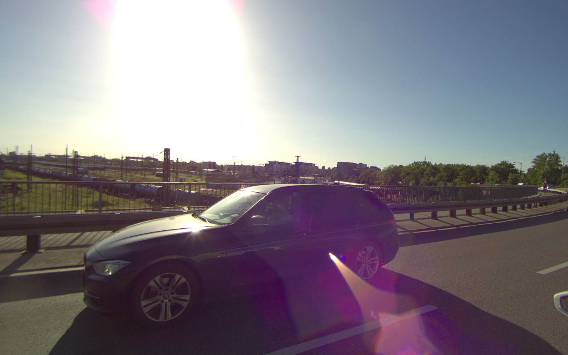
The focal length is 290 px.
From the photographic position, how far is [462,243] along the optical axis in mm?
7043

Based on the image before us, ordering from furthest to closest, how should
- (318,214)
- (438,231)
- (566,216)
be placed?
(566,216), (438,231), (318,214)

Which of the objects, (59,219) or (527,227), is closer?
(59,219)

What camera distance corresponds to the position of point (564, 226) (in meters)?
10.1

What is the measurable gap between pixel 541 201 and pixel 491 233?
16174mm

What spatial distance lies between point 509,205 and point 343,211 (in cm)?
1608

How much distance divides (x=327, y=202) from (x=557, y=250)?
19.1 ft

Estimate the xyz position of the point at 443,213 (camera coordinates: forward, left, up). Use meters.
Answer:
(11.92, -6.43, -1.32)

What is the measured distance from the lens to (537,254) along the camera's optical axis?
19.6 ft

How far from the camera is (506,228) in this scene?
376 inches

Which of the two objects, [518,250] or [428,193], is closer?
[518,250]

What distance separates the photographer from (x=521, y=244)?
7039mm

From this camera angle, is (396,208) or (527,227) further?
(527,227)

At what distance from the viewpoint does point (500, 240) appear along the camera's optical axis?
742cm

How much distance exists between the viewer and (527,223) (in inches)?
429

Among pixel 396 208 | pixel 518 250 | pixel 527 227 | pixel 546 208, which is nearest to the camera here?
pixel 396 208

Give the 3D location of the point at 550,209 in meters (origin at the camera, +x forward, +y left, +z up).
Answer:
(16.59, -15.09, -1.60)

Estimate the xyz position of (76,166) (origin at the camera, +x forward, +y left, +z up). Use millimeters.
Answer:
(55606, 39976, 2421)

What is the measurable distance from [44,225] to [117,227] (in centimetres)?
115

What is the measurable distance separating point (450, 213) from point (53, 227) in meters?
12.7

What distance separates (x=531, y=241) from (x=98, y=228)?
10.5 m

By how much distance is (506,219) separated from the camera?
11.9 meters

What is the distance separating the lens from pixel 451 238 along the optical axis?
25.1 feet
